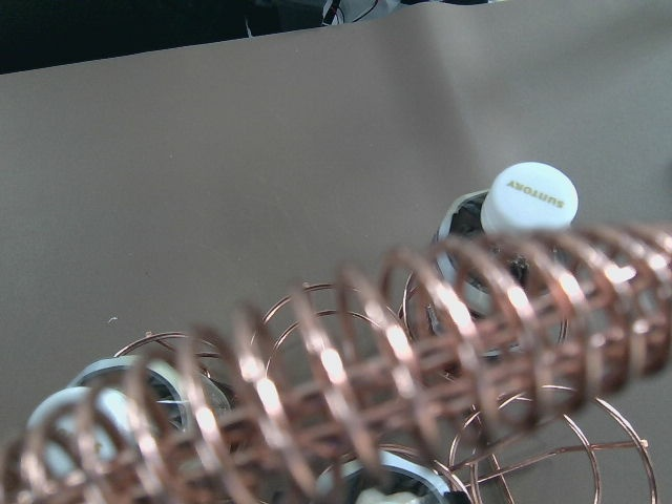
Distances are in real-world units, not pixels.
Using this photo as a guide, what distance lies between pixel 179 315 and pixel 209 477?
246mm

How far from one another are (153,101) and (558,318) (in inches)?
16.23

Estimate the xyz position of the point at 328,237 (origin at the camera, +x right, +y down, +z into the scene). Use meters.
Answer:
(-0.007, -0.014, 0.401)

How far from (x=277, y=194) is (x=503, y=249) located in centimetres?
25.8

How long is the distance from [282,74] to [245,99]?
0.147ft

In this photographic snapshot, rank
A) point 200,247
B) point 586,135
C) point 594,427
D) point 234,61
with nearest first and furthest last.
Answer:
point 594,427, point 200,247, point 586,135, point 234,61

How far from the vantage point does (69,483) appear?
143 mm

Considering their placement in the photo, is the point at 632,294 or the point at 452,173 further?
the point at 452,173

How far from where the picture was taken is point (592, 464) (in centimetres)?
33.5

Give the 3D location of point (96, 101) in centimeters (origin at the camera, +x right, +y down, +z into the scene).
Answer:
(-22.4, -14.3, 45.5)

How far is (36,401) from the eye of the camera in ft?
1.162

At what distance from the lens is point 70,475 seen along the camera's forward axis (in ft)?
0.485

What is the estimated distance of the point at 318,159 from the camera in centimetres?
43.0

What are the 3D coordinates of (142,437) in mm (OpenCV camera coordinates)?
(-62, 58, 156)

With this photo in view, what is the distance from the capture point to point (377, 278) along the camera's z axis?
0.387 meters

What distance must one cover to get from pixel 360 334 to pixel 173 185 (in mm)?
205

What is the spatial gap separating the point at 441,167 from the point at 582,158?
124 mm

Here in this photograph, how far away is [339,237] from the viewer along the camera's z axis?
401 millimetres

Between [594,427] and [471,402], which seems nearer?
[471,402]

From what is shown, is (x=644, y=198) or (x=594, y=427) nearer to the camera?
(x=594, y=427)

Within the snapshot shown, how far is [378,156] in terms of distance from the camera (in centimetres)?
43.0

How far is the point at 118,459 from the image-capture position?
0.487ft

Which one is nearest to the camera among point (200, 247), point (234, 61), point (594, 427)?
point (594, 427)
